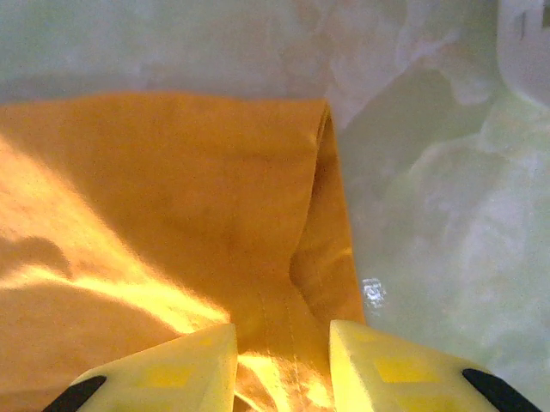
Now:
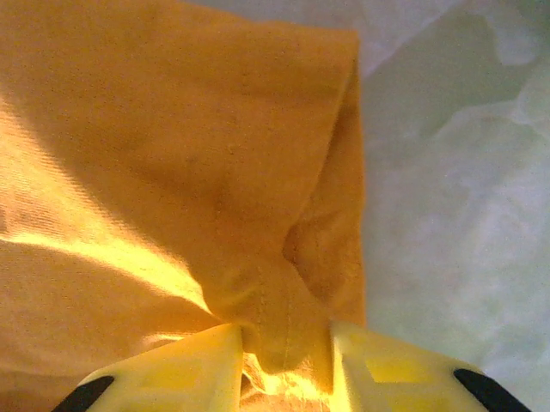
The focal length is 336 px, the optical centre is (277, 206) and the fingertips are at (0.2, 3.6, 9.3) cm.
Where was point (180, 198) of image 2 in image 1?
[200, 243]
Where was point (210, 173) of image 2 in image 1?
[221, 220]
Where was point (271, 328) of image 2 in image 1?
[279, 347]
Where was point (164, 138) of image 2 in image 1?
[185, 197]
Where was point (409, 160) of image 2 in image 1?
[390, 192]
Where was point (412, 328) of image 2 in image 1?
[415, 338]
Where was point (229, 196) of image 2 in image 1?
[238, 237]
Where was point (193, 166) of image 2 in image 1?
[208, 216]
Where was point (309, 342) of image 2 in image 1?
[314, 353]
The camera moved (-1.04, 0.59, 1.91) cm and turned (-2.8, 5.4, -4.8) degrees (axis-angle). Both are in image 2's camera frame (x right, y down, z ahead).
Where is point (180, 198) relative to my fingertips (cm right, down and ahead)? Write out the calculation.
In image 1: (200, 243)
Lens distortion: small
With the camera's turn undone = (200, 243) rotated by (2.8, -5.4, 4.8) degrees = (164, 219)
Shift in y = 219 - 198 = 21 px
Pixels from centre = 219 - 206 = 13 px
Depth = (focal length * move down - pixels from centre * move ahead) / shift = (336 * 0.59 - 13 * 1.91) / 21 = (198.24 - 24.83) / 21 = 173.41 / 21 = 8.3 cm
Right of the camera = (x - centre x) * depth / focal length = (180 - 277) * 8.3 / 336 = -2.4 cm
Down from the camera = (y - centre y) * depth / focal length = (198 - 206) * 8.3 / 336 = -0.2 cm
From the fingertips = (right, down, depth) - fingertips = (-2.4, -0.2, 8.3) - (0.2, 3.6, 9.3) = (-2.6, -3.8, -1.0) cm
Between the fingers? no
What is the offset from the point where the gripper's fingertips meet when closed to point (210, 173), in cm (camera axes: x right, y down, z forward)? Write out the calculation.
In image 1: (221, 220)
Lens distortion: small
With the camera's turn undone = (221, 220) rotated by (2.8, -5.4, 4.8) degrees = (188, 198)
Shift in y = 198 - 173 = 25 px
Pixels from centre = 198 - 206 = -8 px
Depth = (focal length * move down - pixels from centre * move ahead) / shift = (336 * 0.59 - (-8) * 1.91) / 25 = (198.24 - (-15.28)) / 25 = 213.52 / 25 = 8.5 cm
Right of the camera = (x - centre x) * depth / focal length = (210 - 277) * 8.5 / 336 = -1.7 cm
Down from the camera = (y - centre y) * depth / focal length = (173 - 206) * 8.5 / 336 = -0.8 cm
From the fingertips = (right, down, depth) - fingertips = (-1.7, -0.8, 8.5) - (0.2, 3.6, 9.3) = (-1.9, -4.4, -0.8) cm
Between the fingers? no
